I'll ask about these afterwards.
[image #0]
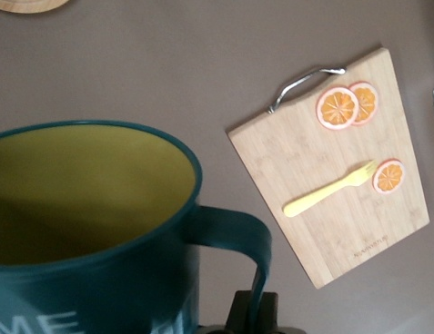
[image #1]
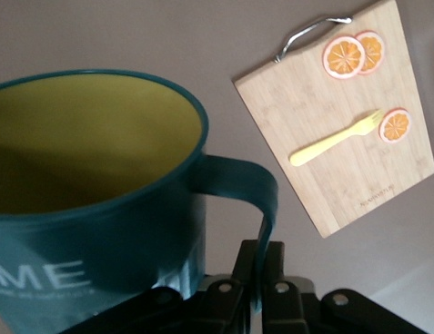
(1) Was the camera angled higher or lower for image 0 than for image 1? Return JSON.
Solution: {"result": "higher"}
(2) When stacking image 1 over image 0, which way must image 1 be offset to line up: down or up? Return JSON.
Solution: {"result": "down"}
